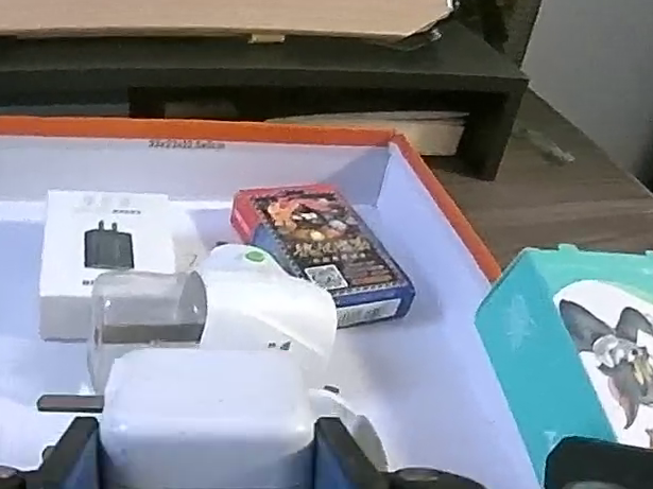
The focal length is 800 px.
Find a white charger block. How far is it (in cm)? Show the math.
Location: (203, 434)
Edge pixels: (100, 441), (311, 445)
Size in the image = sqrt((311 - 100)**2 + (445 - 441)**2) = 211 px
True size ~ 3.7 cm
Distance = focal length * true size / size in the image = 800 * 3.7 / 211 = 14.0 cm
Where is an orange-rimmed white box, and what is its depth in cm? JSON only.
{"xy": [422, 377], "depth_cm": 33.8}
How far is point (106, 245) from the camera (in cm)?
34.0
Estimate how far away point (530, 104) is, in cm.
61.5
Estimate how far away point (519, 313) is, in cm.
19.3
